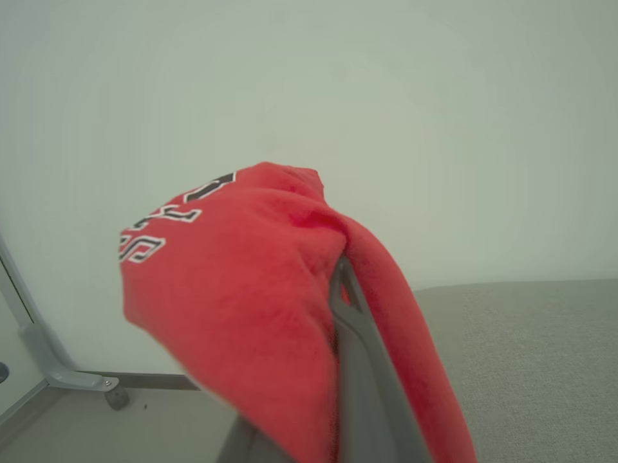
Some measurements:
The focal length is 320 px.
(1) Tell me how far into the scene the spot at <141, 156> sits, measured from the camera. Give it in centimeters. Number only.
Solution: 61.8
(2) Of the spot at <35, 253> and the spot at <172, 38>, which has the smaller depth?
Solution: spot at <172, 38>
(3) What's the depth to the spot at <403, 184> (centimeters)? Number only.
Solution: 53.1
